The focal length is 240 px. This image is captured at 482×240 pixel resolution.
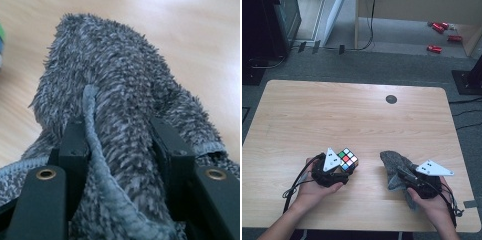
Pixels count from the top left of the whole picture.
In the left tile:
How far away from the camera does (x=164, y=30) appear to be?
0.919 feet

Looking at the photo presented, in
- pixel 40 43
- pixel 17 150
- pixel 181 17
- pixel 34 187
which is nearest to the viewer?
pixel 34 187

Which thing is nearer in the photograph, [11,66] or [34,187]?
[34,187]

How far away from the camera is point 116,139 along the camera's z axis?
0.080 metres

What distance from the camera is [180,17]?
0.297 metres

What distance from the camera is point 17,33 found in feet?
0.928

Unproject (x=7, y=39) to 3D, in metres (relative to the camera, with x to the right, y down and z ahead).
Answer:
(-0.136, -0.097, 0.277)

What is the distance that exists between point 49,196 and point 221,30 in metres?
0.282

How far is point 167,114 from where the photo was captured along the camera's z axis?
0.381 feet

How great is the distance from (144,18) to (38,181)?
0.915 ft

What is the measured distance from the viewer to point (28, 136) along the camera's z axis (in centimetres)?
19.0

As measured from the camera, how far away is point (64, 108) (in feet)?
0.341

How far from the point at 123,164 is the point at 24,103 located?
166mm

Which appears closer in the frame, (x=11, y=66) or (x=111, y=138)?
(x=111, y=138)

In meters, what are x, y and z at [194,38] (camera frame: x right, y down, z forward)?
(0.080, -0.089, 0.270)

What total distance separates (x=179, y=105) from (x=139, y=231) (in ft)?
0.231

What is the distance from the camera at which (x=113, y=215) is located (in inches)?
2.67
